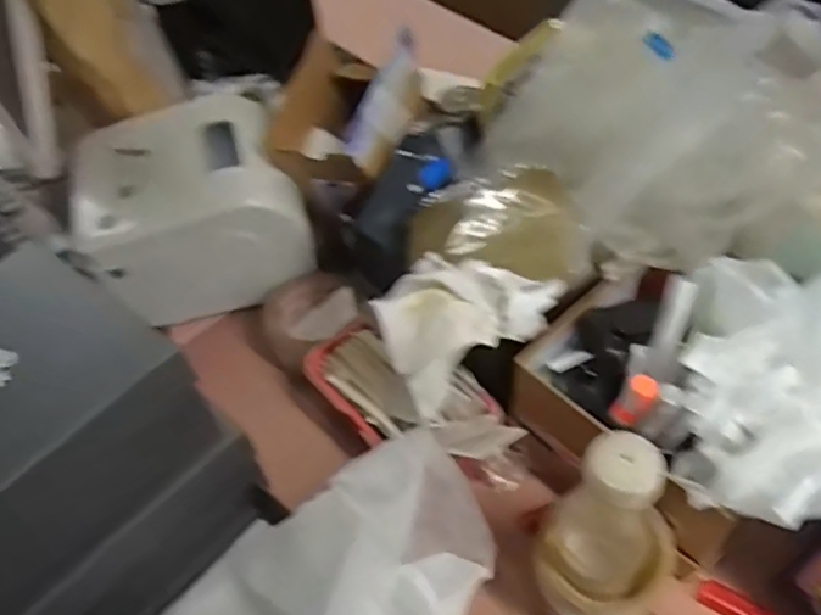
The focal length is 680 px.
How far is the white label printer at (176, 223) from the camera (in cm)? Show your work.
Edge pixels: (74, 250), (290, 179)
Actual span ≈ 22.0 cm
Span in the image = √((290 − 74)² + (250 − 179)²) = 227 px
Distance from the camera = focal length × actual span ÷ span in the image = 680 × 22.0 ÷ 227 = 65.9 cm
